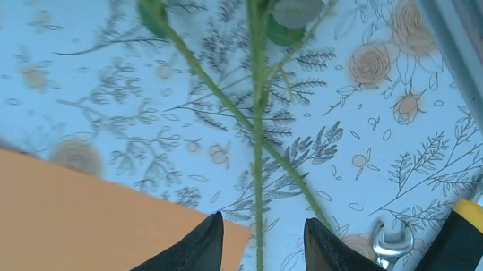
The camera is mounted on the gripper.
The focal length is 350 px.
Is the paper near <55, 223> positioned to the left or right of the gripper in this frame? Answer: left
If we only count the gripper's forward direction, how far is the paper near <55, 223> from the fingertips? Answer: ~6.6 cm
